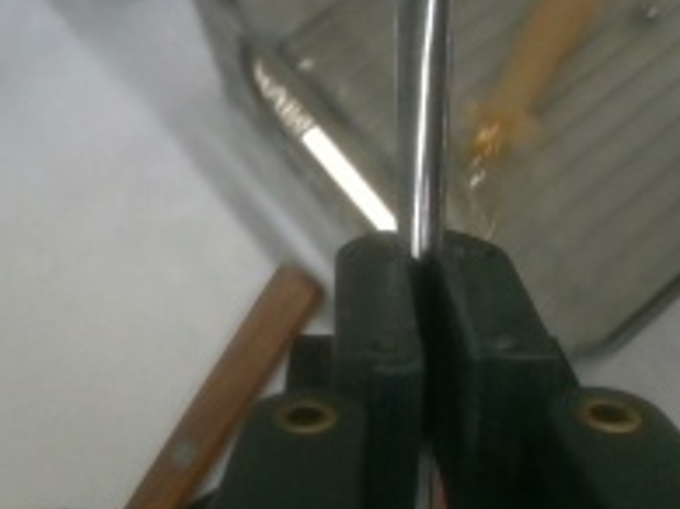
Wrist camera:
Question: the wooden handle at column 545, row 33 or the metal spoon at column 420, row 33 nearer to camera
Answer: metal spoon

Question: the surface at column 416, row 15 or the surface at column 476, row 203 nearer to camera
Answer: surface at column 416, row 15

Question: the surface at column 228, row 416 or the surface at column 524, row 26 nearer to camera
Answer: surface at column 228, row 416

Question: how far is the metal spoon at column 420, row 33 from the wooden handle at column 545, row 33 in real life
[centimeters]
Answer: 17.1

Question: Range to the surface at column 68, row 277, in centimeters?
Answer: 23.7

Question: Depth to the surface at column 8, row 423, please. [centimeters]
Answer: 22.1

